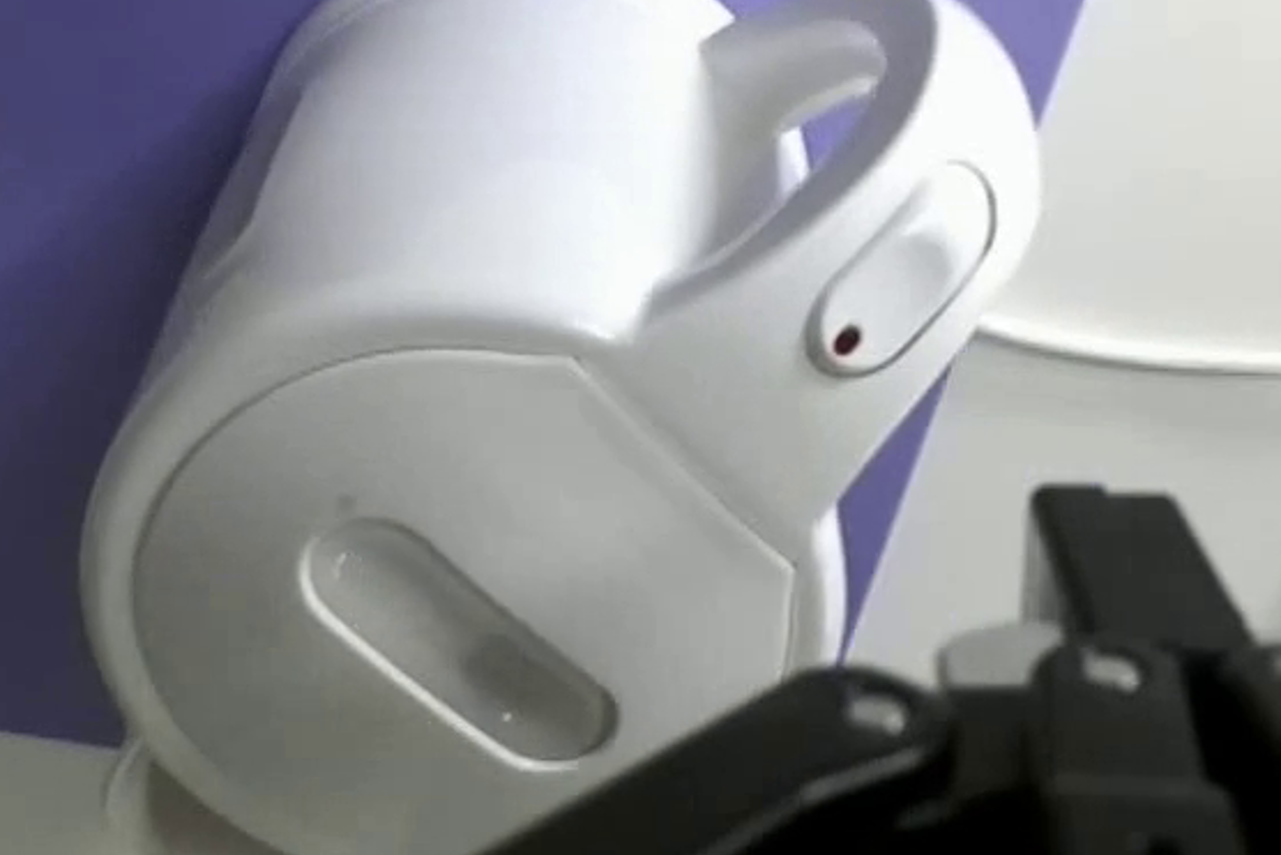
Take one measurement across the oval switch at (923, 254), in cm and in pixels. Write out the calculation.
Physical span ≈ 3.8 cm
Opposite edges: (822, 367), (983, 189)
Apparent span = √((983 − 822)² + (367 − 189)²) = 240 px
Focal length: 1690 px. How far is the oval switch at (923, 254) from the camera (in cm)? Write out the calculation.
Depth = focal length × physical span ÷ apparent span = 1690 × 3.8 ÷ 240 = 26.8 cm
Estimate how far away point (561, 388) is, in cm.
25.2
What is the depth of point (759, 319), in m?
0.253
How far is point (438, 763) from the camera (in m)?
0.282
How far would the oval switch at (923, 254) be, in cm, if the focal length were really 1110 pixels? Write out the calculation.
Depth = focal length × physical span ÷ apparent span = 1110 × 3.8 ÷ 240 = 17.6 cm
